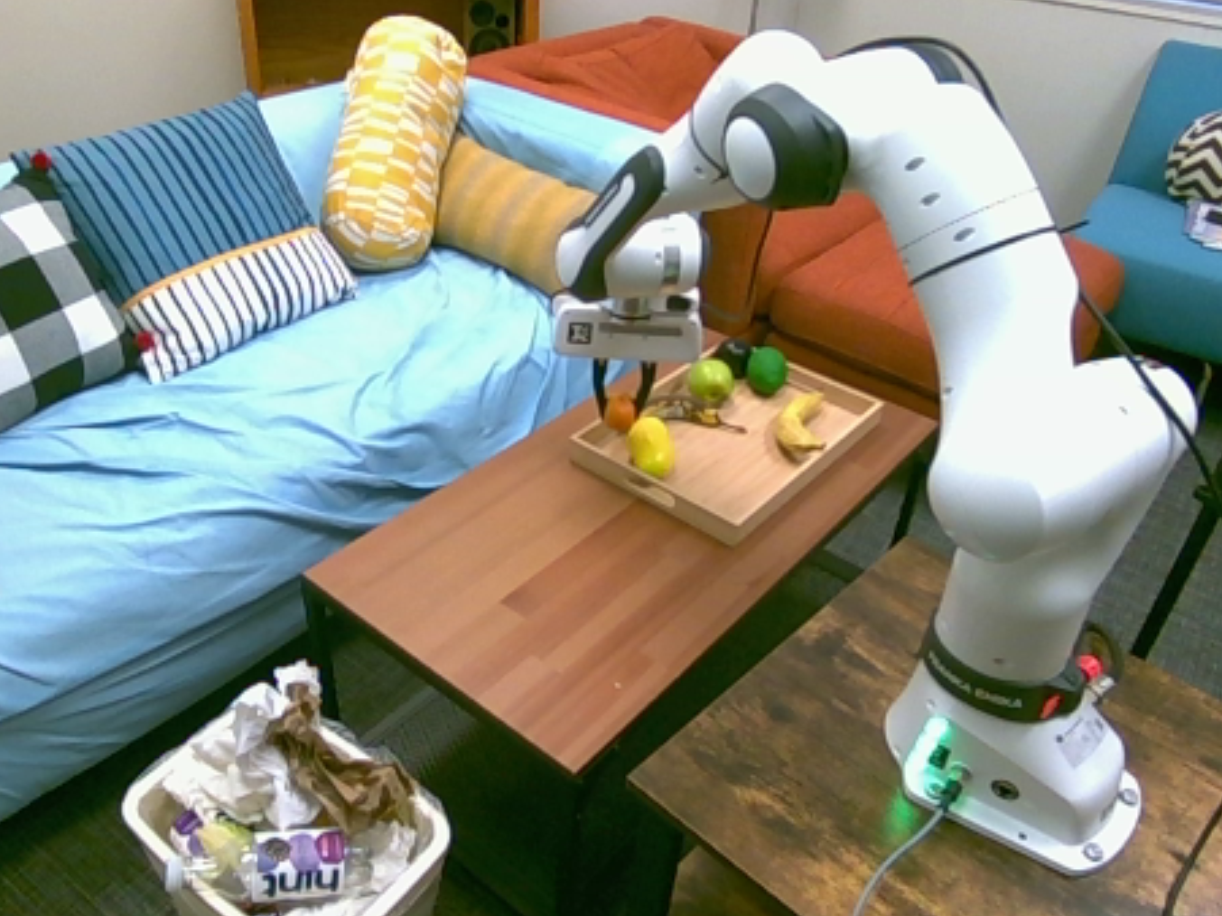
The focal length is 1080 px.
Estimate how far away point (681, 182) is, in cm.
108.3
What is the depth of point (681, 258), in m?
1.252
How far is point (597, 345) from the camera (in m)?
1.433
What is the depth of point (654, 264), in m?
1.244
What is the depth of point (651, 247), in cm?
124.1
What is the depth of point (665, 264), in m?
1.249
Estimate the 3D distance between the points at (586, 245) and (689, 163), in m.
0.182
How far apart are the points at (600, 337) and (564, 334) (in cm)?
4.7
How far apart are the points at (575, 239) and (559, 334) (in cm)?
21.3
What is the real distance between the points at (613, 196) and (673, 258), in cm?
13.1
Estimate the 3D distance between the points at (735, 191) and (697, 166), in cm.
4.7
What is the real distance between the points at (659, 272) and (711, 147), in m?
0.225
